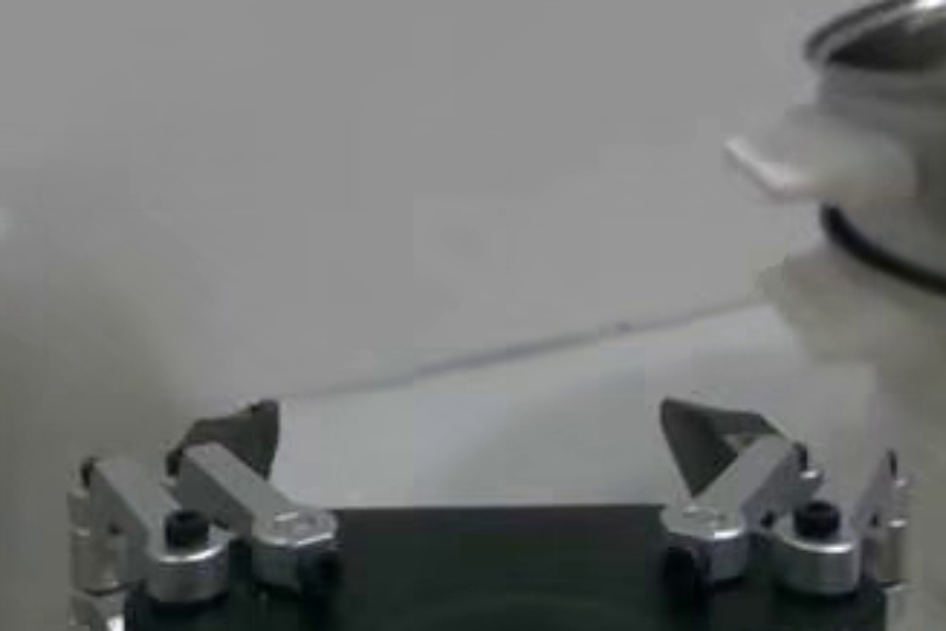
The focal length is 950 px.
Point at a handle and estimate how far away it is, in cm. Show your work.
Position in the image: (823, 160)
Endpoints: (724, 147), (911, 163)
Span in pixels = √((911 − 724)² + (163 − 147)²) = 188 px
Physical span ≈ 6.8 cm
Distance from the camera = focal length × physical span / span in pixels = 950 × 6.8 / 188 = 34.4 cm
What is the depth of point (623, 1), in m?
0.640
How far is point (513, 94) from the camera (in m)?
0.659
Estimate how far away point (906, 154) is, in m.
0.305
